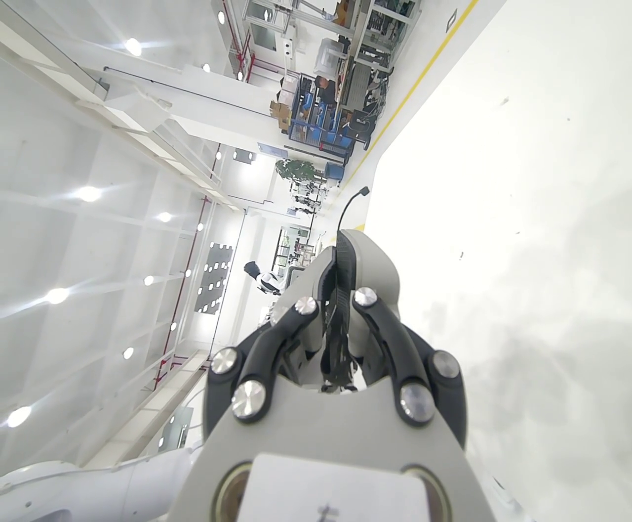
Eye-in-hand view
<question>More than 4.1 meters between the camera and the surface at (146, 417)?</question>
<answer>Yep.</answer>
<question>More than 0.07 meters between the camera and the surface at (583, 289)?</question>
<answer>Yep.</answer>
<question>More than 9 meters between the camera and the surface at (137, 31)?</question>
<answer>Nope.</answer>
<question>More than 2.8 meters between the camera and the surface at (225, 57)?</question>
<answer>Yep.</answer>
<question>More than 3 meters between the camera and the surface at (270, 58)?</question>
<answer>Yep.</answer>
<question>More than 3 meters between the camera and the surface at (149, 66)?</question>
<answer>Yep.</answer>
